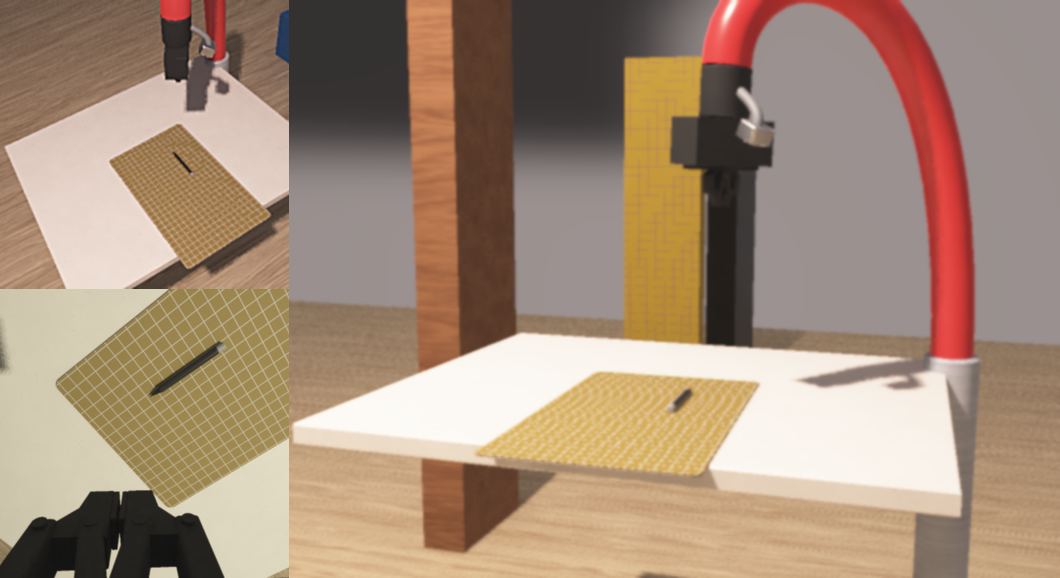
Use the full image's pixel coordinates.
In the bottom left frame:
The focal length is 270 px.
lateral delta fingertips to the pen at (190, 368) 6.6 cm to the right to line up with the pen at (190, 368).
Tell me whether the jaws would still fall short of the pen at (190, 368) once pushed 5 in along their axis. Yes
